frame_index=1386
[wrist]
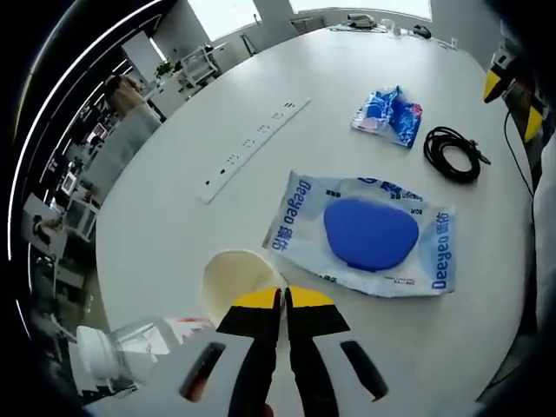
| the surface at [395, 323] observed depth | 5.2 inches |
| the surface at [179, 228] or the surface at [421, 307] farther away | the surface at [179, 228] |
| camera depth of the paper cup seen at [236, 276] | 5.1 inches |
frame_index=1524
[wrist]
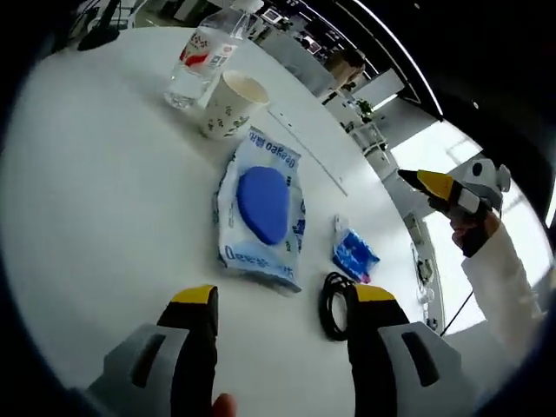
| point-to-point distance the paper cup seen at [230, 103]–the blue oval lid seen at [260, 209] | 4.9 inches |
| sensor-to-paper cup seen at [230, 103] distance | 6.5 inches |
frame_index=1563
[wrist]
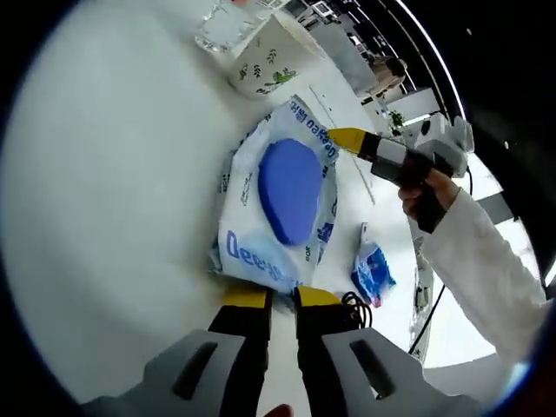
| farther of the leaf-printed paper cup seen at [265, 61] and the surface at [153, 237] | the leaf-printed paper cup seen at [265, 61] |
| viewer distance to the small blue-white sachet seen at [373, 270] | 10.1 inches |
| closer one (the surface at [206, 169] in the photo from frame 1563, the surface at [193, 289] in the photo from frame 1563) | the surface at [193, 289] in the photo from frame 1563 |
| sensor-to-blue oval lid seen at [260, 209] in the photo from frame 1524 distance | 8.2 inches |
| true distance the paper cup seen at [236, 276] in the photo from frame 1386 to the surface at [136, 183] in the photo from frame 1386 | 20.7 inches |
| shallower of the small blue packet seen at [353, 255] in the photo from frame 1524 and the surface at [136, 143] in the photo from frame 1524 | the surface at [136, 143] in the photo from frame 1524 |
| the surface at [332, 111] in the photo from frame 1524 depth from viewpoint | 105.7 inches |
